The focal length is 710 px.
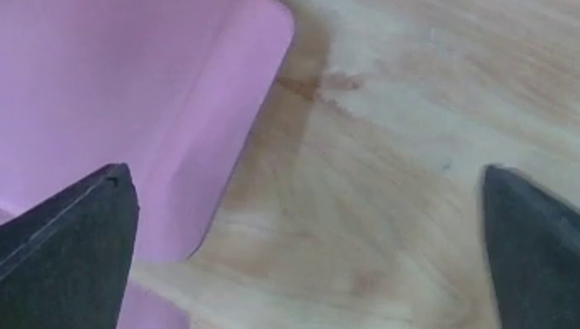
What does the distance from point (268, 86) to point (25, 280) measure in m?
0.096

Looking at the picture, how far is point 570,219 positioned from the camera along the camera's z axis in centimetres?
10.9

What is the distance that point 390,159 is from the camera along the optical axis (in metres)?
0.185

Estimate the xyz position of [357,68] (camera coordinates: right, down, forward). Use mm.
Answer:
(18, -25, 183)

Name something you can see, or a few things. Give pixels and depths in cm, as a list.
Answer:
- paper box (5, 30): 19.2 cm

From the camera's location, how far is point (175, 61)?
18.3 cm

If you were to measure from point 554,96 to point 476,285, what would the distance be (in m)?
0.052

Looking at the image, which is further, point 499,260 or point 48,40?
point 48,40

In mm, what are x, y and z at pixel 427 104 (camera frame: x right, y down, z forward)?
(35, -15, 181)

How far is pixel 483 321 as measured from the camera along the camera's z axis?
18.5 centimetres

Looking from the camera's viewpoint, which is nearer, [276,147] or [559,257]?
[559,257]

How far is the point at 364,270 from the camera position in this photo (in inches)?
7.48

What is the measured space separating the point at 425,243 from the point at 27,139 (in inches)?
4.33

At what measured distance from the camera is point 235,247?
0.646ft

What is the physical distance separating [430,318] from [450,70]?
65 mm

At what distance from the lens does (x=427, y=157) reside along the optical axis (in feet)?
0.599

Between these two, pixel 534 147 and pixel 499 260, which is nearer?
pixel 499 260

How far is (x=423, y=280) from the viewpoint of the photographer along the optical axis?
0.187 metres
